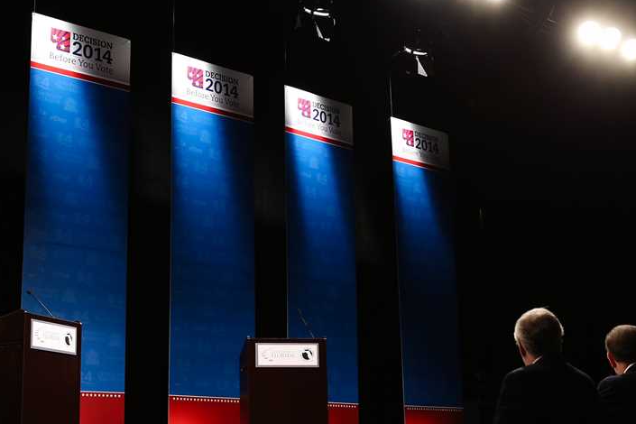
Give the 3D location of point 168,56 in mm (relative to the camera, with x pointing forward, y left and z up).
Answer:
(7026, 1158, 1202)

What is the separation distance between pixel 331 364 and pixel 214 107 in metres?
2.28

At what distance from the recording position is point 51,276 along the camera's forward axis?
6030mm

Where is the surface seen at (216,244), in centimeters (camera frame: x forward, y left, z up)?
(698, 78, -25)

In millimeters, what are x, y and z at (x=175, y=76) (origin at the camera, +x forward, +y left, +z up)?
(7011, 1100, 1046)

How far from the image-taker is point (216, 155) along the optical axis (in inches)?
281

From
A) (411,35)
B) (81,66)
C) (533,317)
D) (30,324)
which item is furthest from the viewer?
(411,35)

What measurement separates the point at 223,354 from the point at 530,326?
4378 mm

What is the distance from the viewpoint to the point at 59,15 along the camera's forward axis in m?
6.56

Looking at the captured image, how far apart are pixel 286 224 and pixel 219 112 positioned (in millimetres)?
1075

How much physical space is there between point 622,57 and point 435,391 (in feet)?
10.6

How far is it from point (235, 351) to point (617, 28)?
13.1ft

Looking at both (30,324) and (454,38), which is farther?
(454,38)

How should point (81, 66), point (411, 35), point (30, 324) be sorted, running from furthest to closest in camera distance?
point (411, 35) → point (81, 66) → point (30, 324)

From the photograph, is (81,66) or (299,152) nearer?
(81,66)

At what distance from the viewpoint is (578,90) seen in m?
8.52

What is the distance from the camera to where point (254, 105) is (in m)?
7.83

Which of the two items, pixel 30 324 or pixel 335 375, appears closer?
pixel 30 324

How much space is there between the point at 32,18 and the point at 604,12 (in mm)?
4356

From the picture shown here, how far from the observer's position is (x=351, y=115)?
8296 millimetres

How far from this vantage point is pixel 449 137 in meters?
9.10

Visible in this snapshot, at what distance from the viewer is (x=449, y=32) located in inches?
304

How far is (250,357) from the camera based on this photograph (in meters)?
5.16
